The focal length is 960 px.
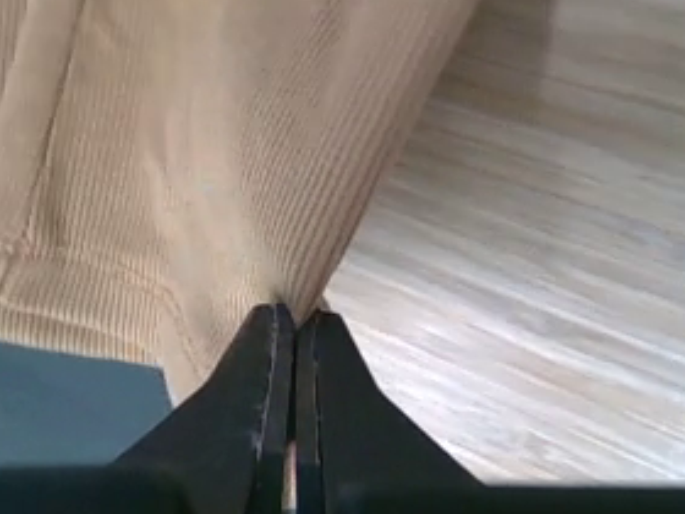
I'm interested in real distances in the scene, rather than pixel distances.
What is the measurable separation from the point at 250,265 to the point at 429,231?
0.06 metres

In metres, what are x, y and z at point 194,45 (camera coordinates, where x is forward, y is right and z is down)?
(0.197, -0.031, -0.044)

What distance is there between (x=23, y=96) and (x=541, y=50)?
0.11 meters

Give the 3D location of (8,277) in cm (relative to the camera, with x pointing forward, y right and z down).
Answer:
(21.0, -7.4, 0.4)

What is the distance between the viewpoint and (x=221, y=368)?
0.11 metres

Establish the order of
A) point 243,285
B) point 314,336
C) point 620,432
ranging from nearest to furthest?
point 314,336
point 243,285
point 620,432

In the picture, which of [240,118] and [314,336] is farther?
[240,118]

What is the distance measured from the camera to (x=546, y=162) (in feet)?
0.60

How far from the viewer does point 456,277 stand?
20.8 centimetres

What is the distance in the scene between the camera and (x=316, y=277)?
0.14 m

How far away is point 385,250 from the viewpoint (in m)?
0.22

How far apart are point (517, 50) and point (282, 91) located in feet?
0.14

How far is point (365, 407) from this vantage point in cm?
9.8

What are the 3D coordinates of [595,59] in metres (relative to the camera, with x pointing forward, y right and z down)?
(0.166, 0.044, -0.034)

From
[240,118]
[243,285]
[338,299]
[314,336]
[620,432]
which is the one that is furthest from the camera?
[338,299]

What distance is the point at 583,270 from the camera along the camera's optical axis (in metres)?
0.19

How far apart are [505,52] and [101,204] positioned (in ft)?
0.31

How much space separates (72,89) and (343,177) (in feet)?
0.29

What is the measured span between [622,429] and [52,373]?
205 millimetres

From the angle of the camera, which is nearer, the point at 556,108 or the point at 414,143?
the point at 556,108

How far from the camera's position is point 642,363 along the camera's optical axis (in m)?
0.19

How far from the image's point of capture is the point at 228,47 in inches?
7.49

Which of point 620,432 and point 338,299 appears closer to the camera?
point 620,432
